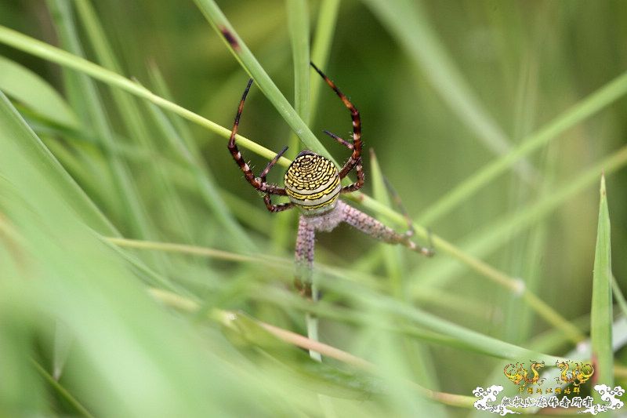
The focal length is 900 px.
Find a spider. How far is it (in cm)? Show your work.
Position in the image: (320, 192)
Edge pixels: (249, 81), (428, 256)
Size in the image = √((428 − 249)² + (256 − 81)²) = 250 px
Actual size ≈ 4.5 cm
Depth = focal length × actual size ÷ size in the image = 900 × 4.5 ÷ 250 = 16.2 cm
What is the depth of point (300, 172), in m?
0.151
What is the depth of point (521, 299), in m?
0.179
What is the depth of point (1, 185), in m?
0.122
